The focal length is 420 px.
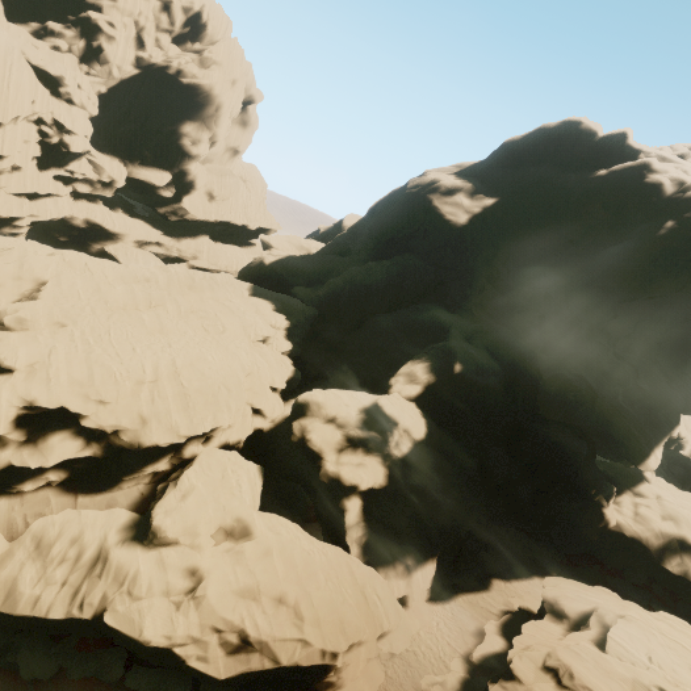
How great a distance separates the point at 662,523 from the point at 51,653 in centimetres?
4160

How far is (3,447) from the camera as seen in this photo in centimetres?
2425

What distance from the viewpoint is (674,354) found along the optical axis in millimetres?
34287

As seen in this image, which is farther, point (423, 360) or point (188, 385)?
point (423, 360)

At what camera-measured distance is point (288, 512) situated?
1534 inches

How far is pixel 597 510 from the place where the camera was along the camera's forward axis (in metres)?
32.3

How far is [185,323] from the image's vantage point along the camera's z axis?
3559 centimetres

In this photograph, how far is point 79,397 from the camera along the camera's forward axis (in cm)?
2547

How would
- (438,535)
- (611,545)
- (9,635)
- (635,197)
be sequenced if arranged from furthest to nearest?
(635,197)
(611,545)
(438,535)
(9,635)

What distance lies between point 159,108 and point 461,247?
59.5m

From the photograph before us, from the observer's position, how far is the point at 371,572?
2398 centimetres

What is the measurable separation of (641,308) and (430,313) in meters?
18.1

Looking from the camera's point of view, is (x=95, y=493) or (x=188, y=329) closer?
(x=95, y=493)

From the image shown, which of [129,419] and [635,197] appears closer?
[129,419]

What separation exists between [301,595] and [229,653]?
4.00 metres

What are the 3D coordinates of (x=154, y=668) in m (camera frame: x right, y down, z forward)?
(-9.31, 15.80, 20.12)

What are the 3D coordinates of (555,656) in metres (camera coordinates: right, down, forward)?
(10.09, 14.98, 18.99)

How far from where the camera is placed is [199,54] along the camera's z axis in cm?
6989

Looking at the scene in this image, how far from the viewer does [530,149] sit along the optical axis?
161 feet

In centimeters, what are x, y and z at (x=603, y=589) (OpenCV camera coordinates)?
(1652, 1562, 2533)

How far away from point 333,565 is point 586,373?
1050 inches

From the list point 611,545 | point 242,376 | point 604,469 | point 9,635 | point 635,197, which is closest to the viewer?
point 9,635

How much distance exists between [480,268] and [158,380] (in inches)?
1240
